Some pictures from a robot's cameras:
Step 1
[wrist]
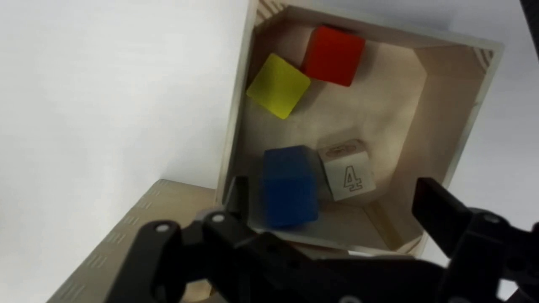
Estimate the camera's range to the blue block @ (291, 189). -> approximately 18.2 centimeters
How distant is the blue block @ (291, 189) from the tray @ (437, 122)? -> approximately 10.4 centimeters
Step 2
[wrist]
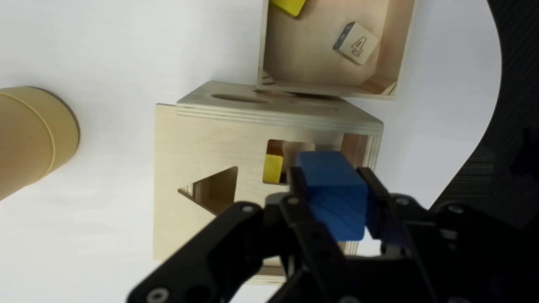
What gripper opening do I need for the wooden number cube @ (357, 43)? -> approximately 3.6 centimeters
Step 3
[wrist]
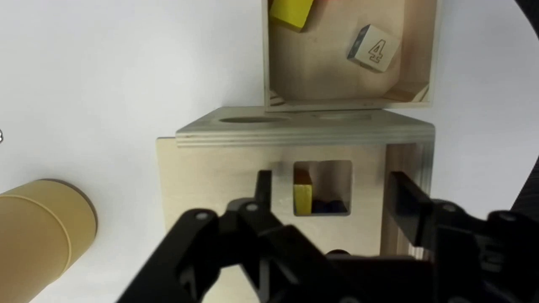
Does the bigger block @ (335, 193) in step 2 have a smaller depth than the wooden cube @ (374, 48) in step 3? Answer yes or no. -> yes
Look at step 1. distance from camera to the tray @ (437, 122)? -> approximately 19.6 centimeters
